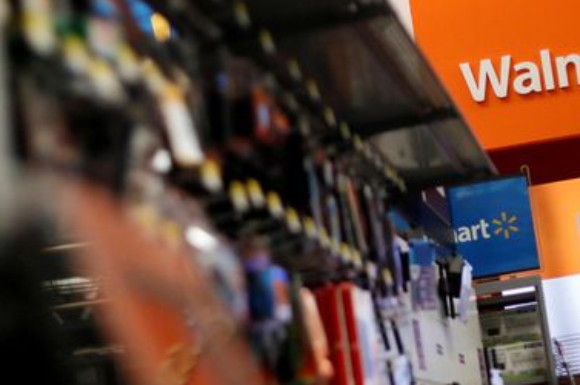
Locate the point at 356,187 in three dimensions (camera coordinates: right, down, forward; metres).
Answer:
(0.20, -0.02, 3.94)

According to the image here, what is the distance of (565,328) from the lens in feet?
29.9

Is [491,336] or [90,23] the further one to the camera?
[491,336]

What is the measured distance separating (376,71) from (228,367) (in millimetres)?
2481

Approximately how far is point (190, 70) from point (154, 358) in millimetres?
1354

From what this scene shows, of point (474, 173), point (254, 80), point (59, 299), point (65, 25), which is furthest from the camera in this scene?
point (474, 173)

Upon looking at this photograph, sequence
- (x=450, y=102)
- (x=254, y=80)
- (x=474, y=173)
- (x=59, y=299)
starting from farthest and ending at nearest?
1. (x=474, y=173)
2. (x=450, y=102)
3. (x=254, y=80)
4. (x=59, y=299)

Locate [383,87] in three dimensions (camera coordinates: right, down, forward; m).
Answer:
(0.29, -0.33, 4.09)

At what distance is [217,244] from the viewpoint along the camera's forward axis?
8.16ft

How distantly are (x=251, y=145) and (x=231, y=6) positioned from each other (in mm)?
487

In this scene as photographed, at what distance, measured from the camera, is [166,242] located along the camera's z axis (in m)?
1.94

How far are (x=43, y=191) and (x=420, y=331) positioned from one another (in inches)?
127

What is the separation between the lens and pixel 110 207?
1677mm

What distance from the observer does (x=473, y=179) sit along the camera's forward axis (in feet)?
19.8

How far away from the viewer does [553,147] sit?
8.61m

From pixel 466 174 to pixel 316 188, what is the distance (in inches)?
108

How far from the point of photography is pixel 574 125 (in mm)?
8273

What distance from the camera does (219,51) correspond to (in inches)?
117

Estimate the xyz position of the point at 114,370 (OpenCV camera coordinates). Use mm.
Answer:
(-332, 338, 2533)

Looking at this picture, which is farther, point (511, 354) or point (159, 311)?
point (511, 354)

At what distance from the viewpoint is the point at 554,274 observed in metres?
9.20

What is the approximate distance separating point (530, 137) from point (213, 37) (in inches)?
218
